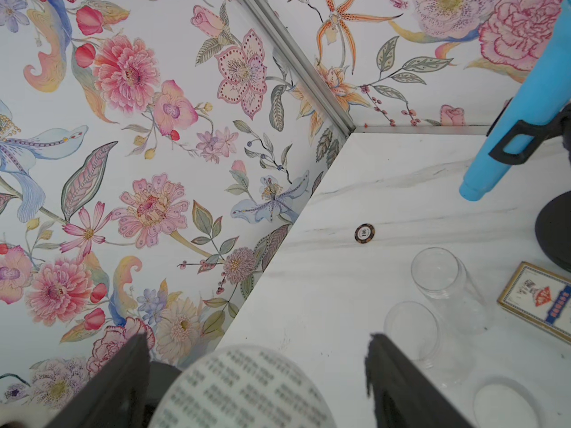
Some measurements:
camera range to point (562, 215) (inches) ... 16
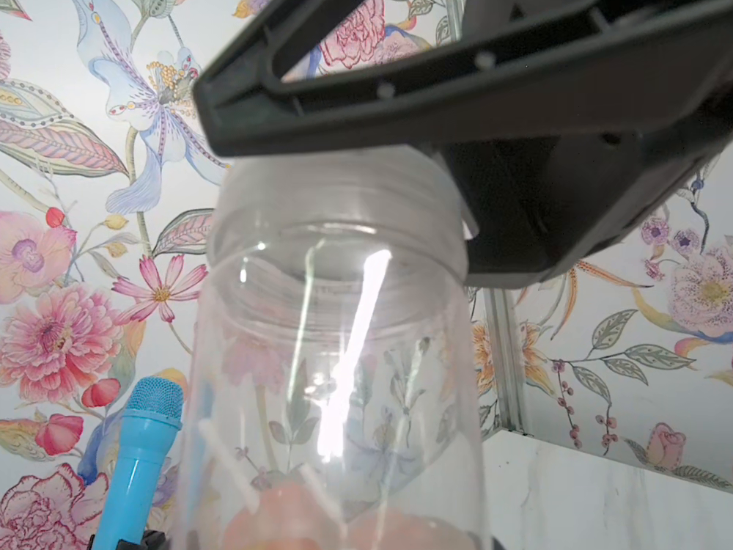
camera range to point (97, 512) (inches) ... 20
